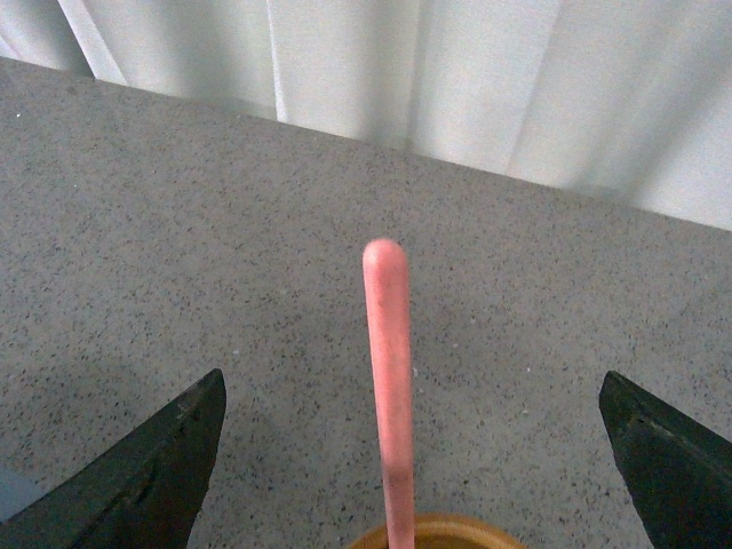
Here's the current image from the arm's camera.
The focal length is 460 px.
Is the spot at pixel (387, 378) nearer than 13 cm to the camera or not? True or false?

True.

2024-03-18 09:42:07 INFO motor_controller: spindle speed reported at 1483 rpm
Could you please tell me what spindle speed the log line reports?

The log line reports a spindle speed of 1483 rpm.

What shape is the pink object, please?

It is a long, thin stick shape with a rounded top end.

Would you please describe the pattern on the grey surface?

The grey surface is covered in small, light speckles.

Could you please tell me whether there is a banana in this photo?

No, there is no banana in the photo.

